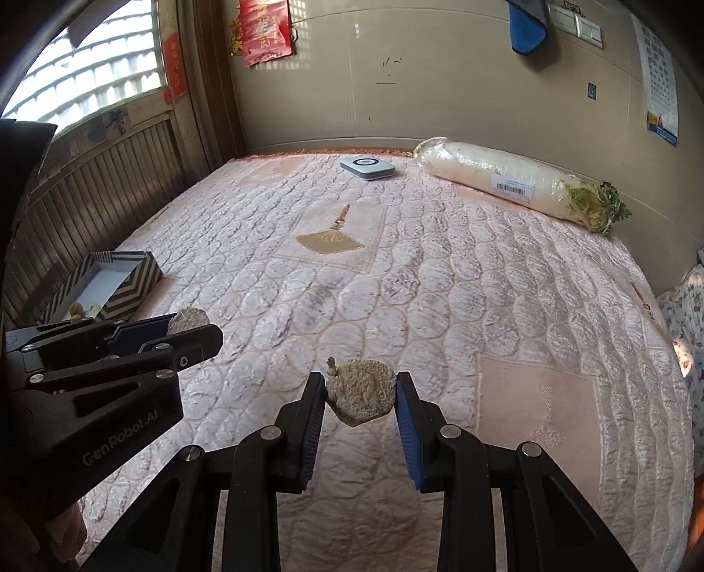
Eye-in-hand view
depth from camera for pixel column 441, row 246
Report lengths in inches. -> 10.0 inches
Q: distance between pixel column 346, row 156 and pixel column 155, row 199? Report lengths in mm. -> 494 millimeters
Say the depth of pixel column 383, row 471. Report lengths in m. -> 0.127 meters
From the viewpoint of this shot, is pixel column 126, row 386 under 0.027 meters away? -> no
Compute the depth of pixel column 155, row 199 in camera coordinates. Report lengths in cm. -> 51.3 centimeters
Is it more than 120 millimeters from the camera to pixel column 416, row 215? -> yes
